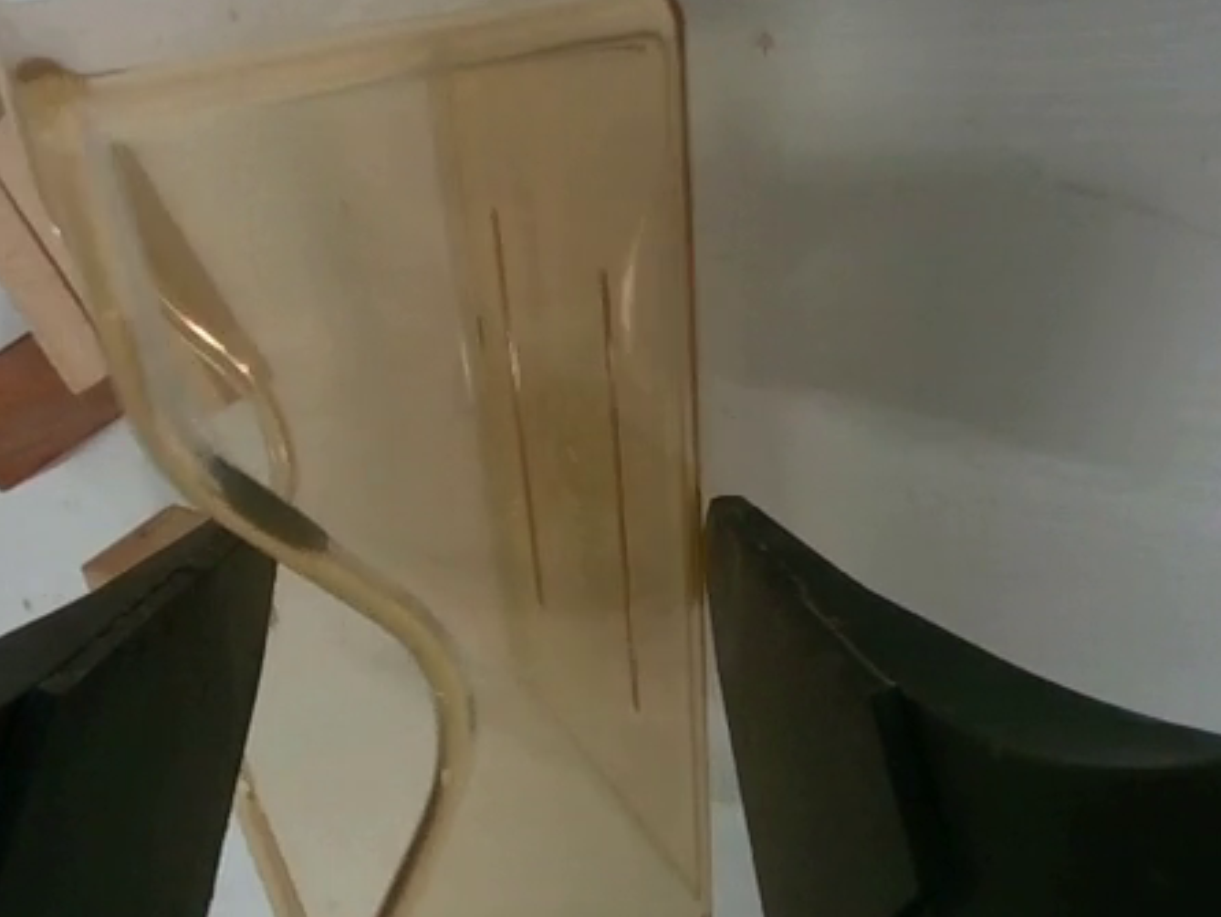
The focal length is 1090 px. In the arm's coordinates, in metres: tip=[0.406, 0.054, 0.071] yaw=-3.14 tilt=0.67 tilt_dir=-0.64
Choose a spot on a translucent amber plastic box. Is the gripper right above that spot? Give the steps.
Translucent amber plastic box: at (370, 198)
Spot straight below the gripper: (487, 522)
Gap right in the image ≈ -0.009 m
Gap up in the image ≈ 0.048 m
Image right, in the arm's axes = (cos(yaw), sin(yaw)) = (cos(-3.14), sin(-3.14)) = (-1.000, -0.002)
Image up, in the arm's axes = (-sin(yaw), cos(yaw)) = (0.002, -1.000)
Move = gap right · image right + gap up · image up = -0.009 · (-1.000, -0.002) + 0.048 · (0.002, -1.000) = (0.009, -0.048) m
New position = tip + move = (0.406, 0.054) + (0.009, -0.048) = (0.415, 0.006) m
Length of the move = √(0.009² + (-0.048)²) = 0.049 m
Lined up (within 0.02 m)? 0.049 ≥ 0.02, so no
